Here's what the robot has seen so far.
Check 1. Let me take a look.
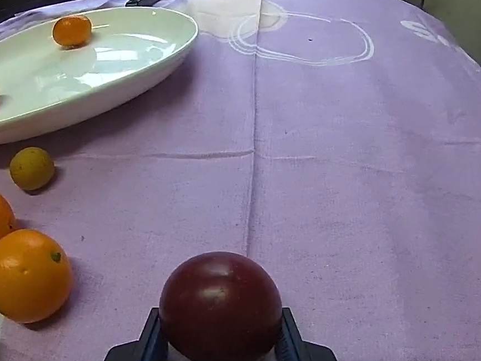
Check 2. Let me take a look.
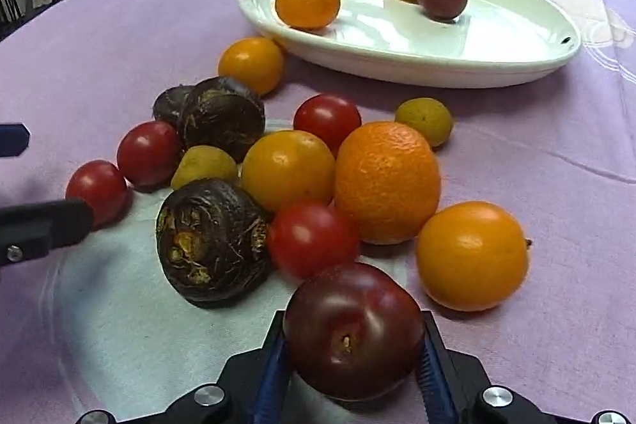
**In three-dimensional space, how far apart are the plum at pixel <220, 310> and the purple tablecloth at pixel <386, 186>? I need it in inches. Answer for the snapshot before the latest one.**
approximately 5.0 in

